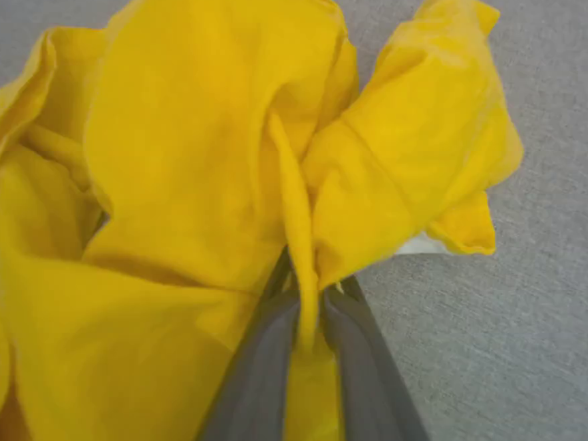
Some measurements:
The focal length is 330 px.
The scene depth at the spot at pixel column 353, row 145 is 88 millimeters.
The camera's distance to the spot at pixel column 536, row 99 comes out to 146 millimeters.
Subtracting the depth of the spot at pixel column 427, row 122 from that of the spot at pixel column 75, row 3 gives 95 millimeters.
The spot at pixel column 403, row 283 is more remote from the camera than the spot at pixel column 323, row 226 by 43 millimeters.
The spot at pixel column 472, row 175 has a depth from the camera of 98 millimeters.
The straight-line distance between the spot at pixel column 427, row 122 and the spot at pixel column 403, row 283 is 69 millimeters.
